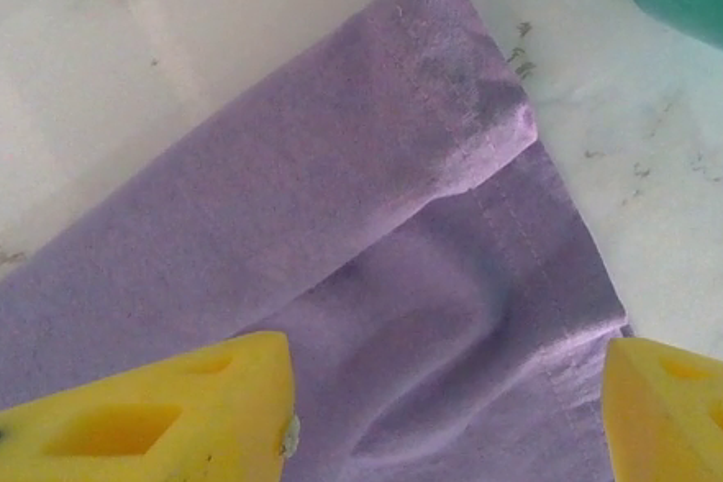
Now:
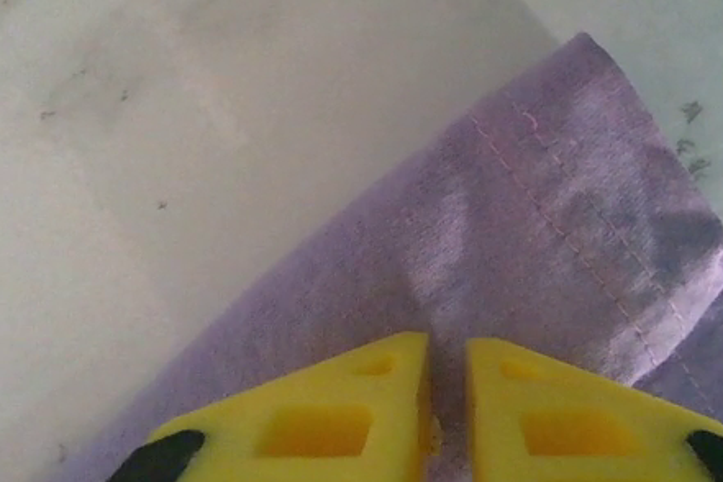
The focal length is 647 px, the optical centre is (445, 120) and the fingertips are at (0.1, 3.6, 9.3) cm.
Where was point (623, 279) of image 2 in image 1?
[455, 117]
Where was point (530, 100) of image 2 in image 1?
out of view
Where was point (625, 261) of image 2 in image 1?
[457, 105]
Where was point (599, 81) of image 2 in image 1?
out of view
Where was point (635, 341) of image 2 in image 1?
[462, 161]
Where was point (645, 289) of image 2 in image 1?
[469, 124]
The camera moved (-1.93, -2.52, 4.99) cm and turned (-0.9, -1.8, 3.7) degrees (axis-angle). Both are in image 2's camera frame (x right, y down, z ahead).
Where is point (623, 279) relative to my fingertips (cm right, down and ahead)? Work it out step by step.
In image 1: (455, 117)
Lens distortion: small
Corrected for the turn = (455, 117) rotated by (0.9, 1.8, -3.7) degrees = (475, 106)
Parallax in y = 106 - 279 = -173 px
Pixels from centre = 106 - 120 = -14 px
Depth = (focal length · move down - pixels from centre · move ahead) / parallax = (647 · (-2.52) - (-14) · 4.99) / (-173) = (-1630.44 - (-69.86)) / (-173) = -1560.58 / (-173) = 9.0 cm
Right of the camera = (x - centre x) · depth / focal length = (623 - 445) · 9.0 / 647 = 2.5 cm
Down from the camera = (y - centre y) · depth / focal length = (279 - 120) · 9.0 / 647 = 2.2 cm
From the fingertips = (right, down, depth) - fingertips = (2.5, 2.2, 9.0) - (0.1, 3.6, 9.3) = (2.4, -1.4, -0.3) cm
Between the fingers? maybe
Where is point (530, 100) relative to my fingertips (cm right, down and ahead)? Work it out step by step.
In image 1: out of view, so can't triangulate
Depth by eye ≈ 9.5 cm
Right of the camera = (x - centre x) · depth / focal length = (530 - 445) · 9.5 / 647 = 1.2 cm
Down from the camera = (y - centre y) · depth / focal length = (100 - 120) · 9.5 / 647 = -0.3 cm
From the fingertips = (right, down, depth) - fingertips = (1.2, -0.3, 9.5) - (0.1, 3.6, 9.3) = (1.1, -3.9, 0.2) cm
Between the fingers? no
